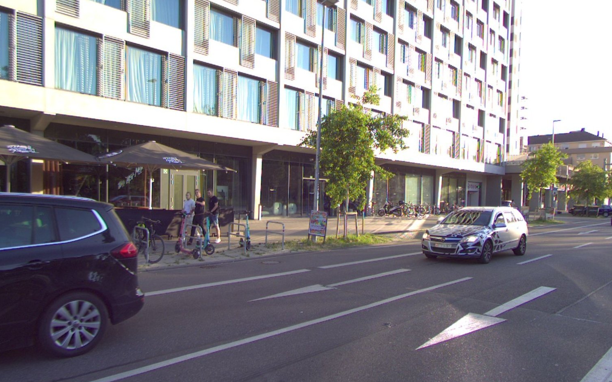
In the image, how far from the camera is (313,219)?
49.2ft

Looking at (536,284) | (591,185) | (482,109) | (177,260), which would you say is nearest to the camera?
(536,284)

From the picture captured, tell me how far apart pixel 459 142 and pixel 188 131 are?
27.8m

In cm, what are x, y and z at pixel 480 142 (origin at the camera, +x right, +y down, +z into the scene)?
(1762, -475, 4282)

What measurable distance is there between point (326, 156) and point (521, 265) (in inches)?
286

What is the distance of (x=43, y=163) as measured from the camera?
57.8ft

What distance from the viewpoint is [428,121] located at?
34.5 meters

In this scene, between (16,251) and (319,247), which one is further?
(319,247)

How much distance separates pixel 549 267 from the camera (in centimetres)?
1004

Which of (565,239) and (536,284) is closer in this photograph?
(536,284)

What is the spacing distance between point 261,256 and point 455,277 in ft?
17.7

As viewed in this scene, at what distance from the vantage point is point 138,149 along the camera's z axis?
14.3 meters

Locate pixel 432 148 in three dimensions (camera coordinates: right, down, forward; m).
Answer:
(10.58, -3.44, 35.11)

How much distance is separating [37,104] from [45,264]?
1294 centimetres

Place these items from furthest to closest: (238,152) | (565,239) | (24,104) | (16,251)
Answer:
(238,152), (565,239), (24,104), (16,251)

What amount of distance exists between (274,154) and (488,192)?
33230 millimetres

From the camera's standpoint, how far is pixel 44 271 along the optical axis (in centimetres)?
365

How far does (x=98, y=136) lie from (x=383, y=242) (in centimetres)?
1309

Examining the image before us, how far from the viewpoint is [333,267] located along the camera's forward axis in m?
9.80

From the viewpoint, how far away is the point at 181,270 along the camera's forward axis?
30.5 ft

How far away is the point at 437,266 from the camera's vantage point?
9997 mm

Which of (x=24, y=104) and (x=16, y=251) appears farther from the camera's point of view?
(x=24, y=104)

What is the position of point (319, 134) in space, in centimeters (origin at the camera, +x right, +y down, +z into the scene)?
(48, -199, 1499)
